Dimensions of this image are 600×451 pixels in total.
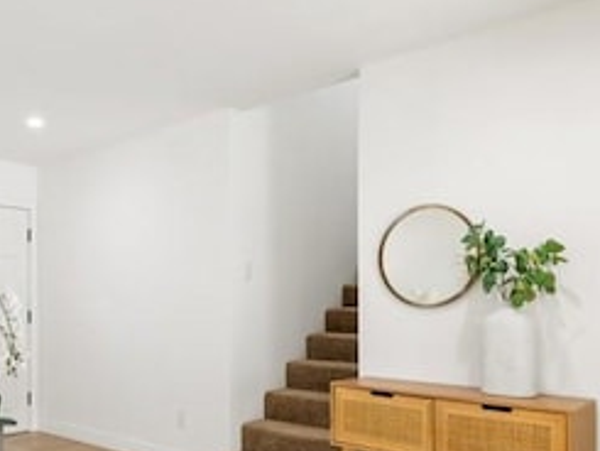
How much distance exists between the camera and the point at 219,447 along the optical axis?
404cm

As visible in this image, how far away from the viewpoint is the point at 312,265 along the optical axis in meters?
4.98

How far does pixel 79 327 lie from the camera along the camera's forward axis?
5.04m

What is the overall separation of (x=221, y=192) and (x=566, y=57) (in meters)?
2.10

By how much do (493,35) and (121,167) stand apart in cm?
284

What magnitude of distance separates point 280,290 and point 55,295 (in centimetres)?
213

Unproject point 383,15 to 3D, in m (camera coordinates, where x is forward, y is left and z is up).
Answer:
(3.10, -0.32, 0.92)

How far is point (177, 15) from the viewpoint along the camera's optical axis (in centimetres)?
290

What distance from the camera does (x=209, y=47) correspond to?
327 centimetres

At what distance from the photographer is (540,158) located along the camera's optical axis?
10.4 feet

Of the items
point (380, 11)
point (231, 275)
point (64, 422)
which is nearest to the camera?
point (380, 11)

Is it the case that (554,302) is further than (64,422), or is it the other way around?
(64,422)

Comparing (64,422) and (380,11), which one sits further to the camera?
(64,422)

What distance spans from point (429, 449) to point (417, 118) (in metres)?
1.66

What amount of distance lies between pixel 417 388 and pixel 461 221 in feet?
2.78

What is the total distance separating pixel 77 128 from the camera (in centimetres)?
451

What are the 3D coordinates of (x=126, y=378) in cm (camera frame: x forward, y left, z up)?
(465, 138, -121)

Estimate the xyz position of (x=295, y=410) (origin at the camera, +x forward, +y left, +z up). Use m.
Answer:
(4.18, 0.07, -1.26)

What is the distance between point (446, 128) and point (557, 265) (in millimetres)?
849

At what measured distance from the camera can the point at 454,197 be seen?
3361 mm

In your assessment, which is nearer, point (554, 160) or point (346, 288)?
point (554, 160)

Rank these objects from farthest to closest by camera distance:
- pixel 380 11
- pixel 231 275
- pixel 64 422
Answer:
pixel 64 422, pixel 231 275, pixel 380 11

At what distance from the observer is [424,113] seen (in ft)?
11.4
